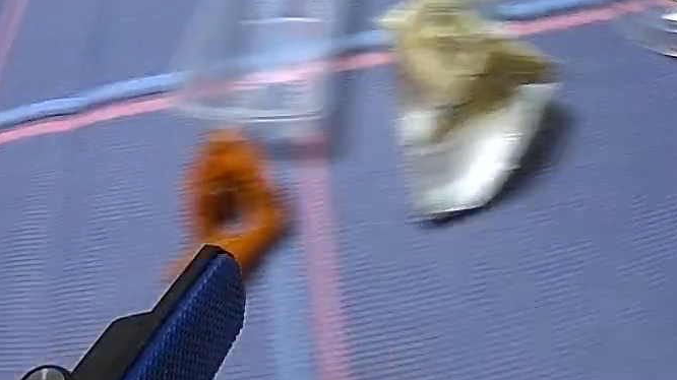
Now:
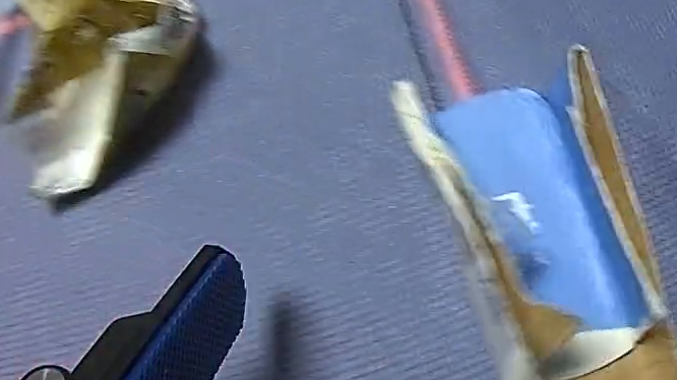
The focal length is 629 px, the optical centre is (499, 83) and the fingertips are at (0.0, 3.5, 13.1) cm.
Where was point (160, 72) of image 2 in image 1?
[535, 119]
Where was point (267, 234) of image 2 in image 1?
[639, 247]
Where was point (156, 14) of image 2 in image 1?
[538, 73]
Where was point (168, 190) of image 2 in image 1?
[546, 213]
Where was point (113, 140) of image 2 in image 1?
[512, 171]
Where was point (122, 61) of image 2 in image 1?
[525, 107]
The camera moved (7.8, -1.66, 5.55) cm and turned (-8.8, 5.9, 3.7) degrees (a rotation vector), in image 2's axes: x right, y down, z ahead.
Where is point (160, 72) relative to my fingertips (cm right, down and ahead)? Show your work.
In image 1: (535, 119)
Lens distortion: too large to triangulate
Depth ≈ 14.1 cm
Right of the camera ≈ -8.5 cm
Down from the camera ≈ -0.3 cm
Offset = (right, down, depth) − fingertips = (-8.5, -0.3, 14.1) − (0.0, 3.5, 13.1) = (-8.5, -3.8, 1.0) cm
Would closing now pinch that exact spot? no
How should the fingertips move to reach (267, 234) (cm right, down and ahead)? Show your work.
In image 1: (639, 247)
Lens distortion: too large to triangulate
Depth ≈ 13.5 cm
Right of the camera ≈ -5.3 cm
Down from the camera ≈ 3.5 cm
Offset = (right, down, depth) − fingertips = (-5.3, 3.5, 13.5) − (0.0, 3.5, 13.1) = (-5.3, 0.0, 0.4) cm
Would closing now pinch that exact spot? no
